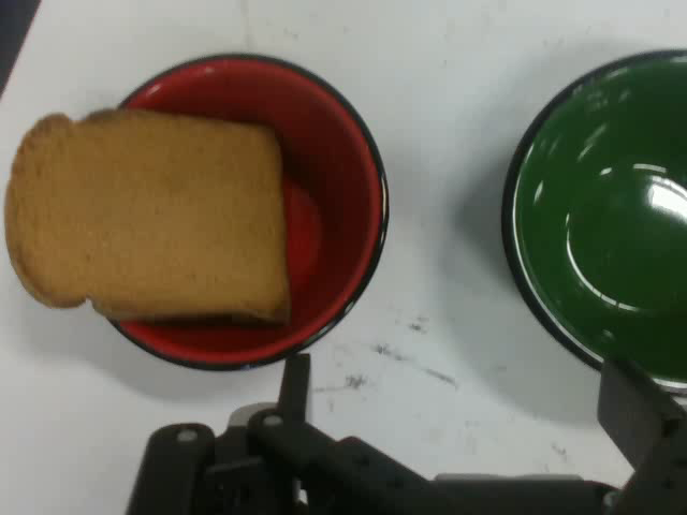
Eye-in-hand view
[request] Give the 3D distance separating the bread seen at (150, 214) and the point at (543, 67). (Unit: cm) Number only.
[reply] 23.7
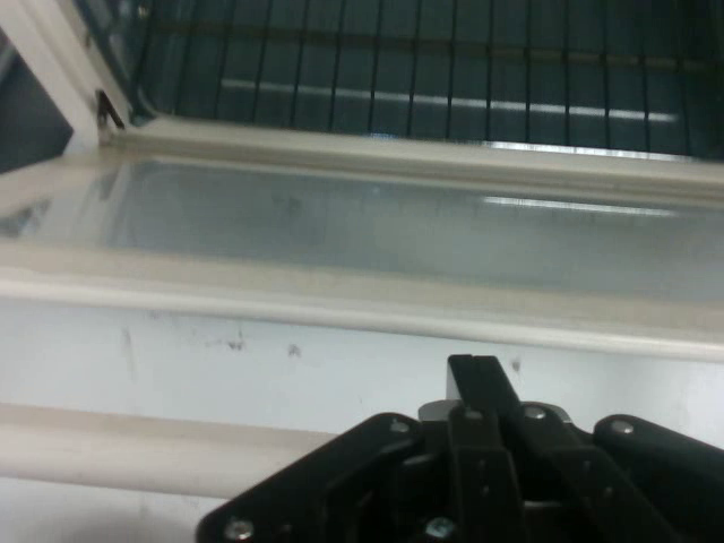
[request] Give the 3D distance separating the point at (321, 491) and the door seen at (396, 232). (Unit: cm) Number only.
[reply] 33.6
